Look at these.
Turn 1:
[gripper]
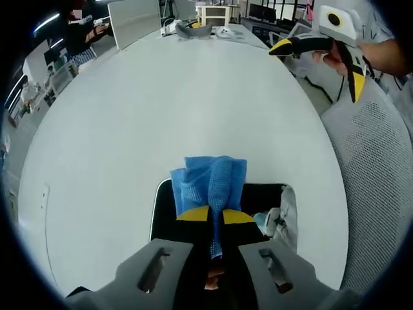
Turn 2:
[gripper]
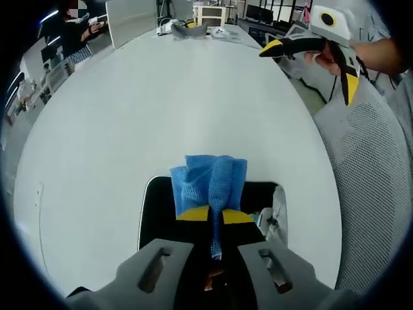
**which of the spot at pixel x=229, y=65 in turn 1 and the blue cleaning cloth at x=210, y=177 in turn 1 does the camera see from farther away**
the spot at pixel x=229, y=65 in turn 1

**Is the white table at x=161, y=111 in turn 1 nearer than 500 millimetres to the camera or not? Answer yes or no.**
yes

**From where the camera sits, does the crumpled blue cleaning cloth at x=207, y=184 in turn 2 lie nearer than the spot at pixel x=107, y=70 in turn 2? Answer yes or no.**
yes

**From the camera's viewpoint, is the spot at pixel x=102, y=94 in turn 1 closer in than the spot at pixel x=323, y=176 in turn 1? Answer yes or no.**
no

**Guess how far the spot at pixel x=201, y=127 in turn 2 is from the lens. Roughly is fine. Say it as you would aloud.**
one hundred ninety-two millimetres

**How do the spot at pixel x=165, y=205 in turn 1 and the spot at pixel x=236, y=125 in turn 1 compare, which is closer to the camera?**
the spot at pixel x=165, y=205 in turn 1

